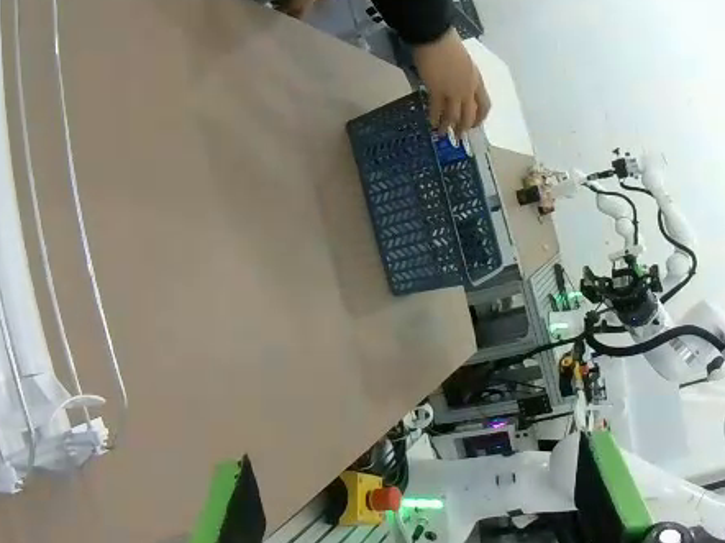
1. How far is the table at (245,266) from me, looking through this camera?
~0.594 m.
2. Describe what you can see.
A person's hand is reaching into a dark blue plastic basket on a brown tabletop, with white robot arms and assorted equipment nearby and green-edged gripper fingers at the edge of the view.
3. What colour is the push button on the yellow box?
The push button is red.
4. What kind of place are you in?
I'm in what looks like a robotics lab or workshop, with robot arms and equipment around a table.
